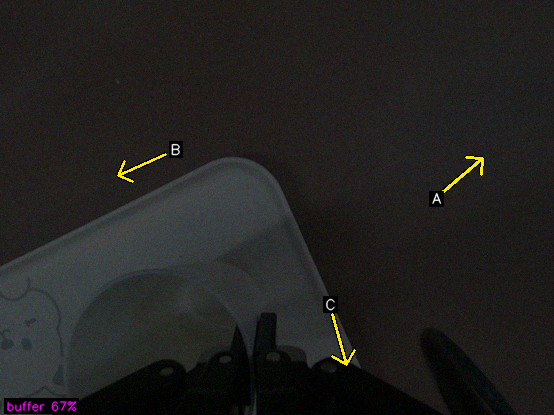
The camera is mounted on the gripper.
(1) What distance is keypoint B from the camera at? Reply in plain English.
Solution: It's about 0.231 meters away.
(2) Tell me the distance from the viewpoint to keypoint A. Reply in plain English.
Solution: 0.194 meters or so.
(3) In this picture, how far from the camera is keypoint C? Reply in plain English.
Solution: It's about 0.111 meters away.
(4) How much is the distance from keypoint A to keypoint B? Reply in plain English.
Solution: Best guess: 0.234 meters.
